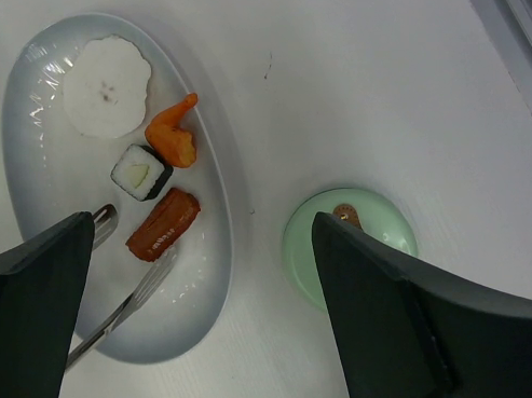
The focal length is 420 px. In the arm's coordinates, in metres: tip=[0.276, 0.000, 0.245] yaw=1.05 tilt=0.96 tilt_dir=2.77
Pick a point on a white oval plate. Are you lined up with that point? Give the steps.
White oval plate: pixel (58, 167)
Going straight down, the gripper lands at: (263, 206)
Offset right in the image: about -0.195 m
Offset up in the image: about 0.039 m
Image right, in the arm's axes = (cos(yaw), sin(yaw)) = (cos(1.05), sin(1.05)) = (0.498, 0.867)
Image up, in the arm's axes = (-sin(yaw), cos(yaw)) = (-0.867, 0.498)
Move = offset right * image right + offset up * image up = -0.195 * (0.498, 0.867) + 0.039 * (-0.867, 0.498) = (-0.131, -0.150) m
Target = tip + move = (0.276, 0.000) + (-0.131, -0.150) = (0.145, -0.150) m
Distance to move = sqrt((-0.131)^2 + (-0.150)^2) = 0.199 m
Lined up (within 0.02 m)? 0.199 >= 0.02, so no
